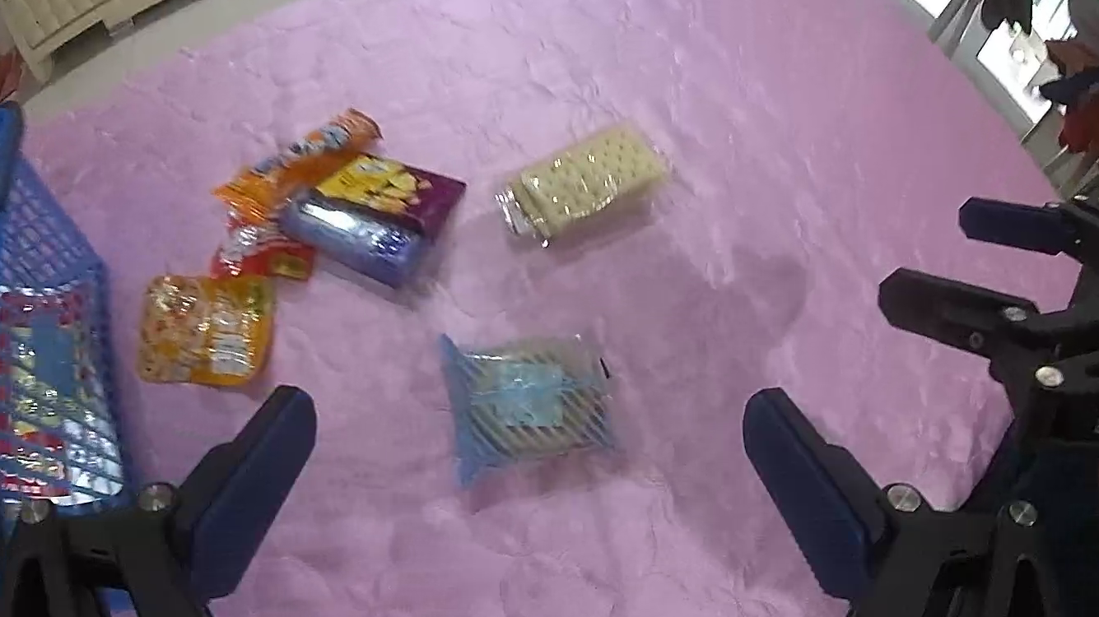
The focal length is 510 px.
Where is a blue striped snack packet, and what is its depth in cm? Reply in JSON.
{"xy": [519, 397], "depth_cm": 21.0}
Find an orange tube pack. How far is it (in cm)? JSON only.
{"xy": [309, 163], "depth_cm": 26.0}
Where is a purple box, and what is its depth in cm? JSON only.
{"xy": [384, 210], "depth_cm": 25.2}
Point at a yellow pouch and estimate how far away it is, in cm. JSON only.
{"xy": [207, 331], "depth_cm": 22.7}
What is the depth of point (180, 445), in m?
0.201
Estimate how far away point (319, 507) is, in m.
0.196
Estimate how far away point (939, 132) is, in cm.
35.0
